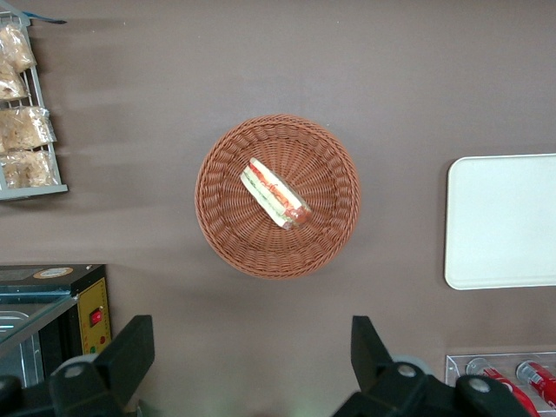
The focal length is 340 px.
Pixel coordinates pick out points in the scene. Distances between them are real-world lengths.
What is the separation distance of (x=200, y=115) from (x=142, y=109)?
0.10m

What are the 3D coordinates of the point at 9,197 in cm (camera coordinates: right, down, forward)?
(-41.4, -2.4, 51.2)

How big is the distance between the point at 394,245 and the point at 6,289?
0.65 metres

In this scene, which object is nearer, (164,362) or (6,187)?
(6,187)

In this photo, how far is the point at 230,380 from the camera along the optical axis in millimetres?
674

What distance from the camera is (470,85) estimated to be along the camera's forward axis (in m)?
0.59

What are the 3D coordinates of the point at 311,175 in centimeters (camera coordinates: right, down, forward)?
(5.5, -6.8, 60.4)

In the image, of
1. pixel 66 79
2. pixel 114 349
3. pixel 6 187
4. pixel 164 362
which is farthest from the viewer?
pixel 164 362

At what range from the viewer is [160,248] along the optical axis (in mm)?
634

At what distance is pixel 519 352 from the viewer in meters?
0.68

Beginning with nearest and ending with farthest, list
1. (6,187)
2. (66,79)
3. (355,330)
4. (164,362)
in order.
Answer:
(355,330), (6,187), (66,79), (164,362)

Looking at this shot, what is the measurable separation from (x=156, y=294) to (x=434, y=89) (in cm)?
63.6

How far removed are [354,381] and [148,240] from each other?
1.702 ft

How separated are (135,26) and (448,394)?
66.8 centimetres

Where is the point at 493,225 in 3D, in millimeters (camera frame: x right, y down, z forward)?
(402, 23, 631)

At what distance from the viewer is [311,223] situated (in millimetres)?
615

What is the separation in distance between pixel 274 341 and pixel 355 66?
0.54 m

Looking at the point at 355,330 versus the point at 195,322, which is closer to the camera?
the point at 355,330

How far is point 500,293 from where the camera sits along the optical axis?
0.66 m

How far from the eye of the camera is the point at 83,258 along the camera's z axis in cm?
63.2

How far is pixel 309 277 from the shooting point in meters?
0.65

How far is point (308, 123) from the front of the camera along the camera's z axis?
54.9 cm

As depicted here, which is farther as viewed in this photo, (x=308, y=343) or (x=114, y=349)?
(x=308, y=343)
